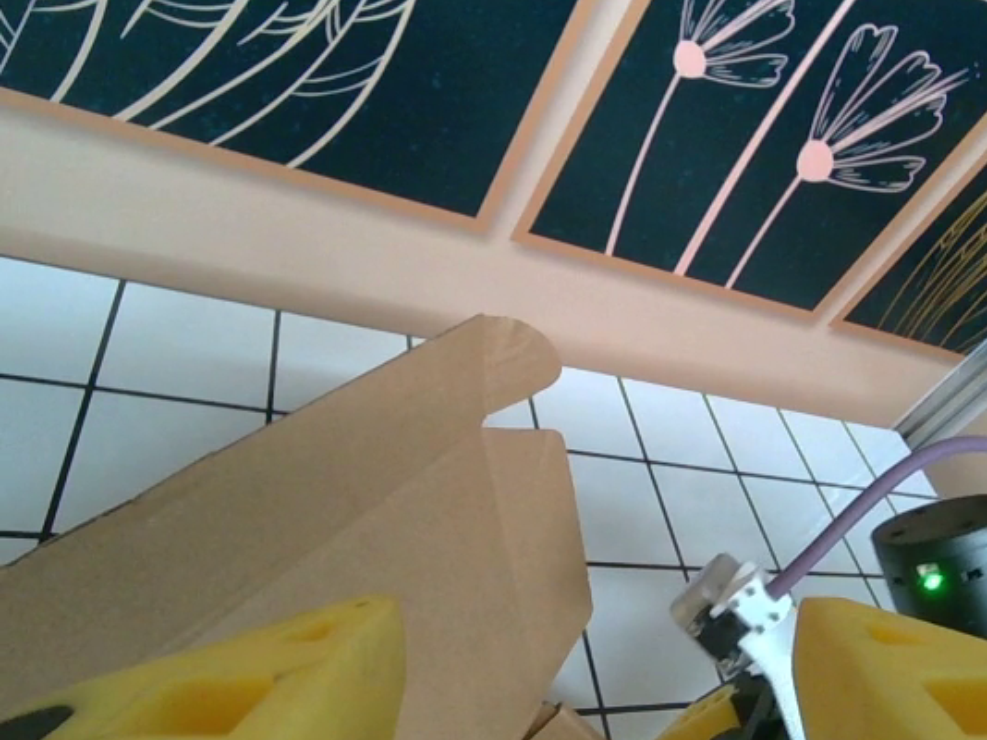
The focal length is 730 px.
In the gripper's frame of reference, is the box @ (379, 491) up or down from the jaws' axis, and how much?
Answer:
You'd move 8.4 centimeters down.
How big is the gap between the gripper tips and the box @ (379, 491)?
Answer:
18.4 centimeters in a straight line.
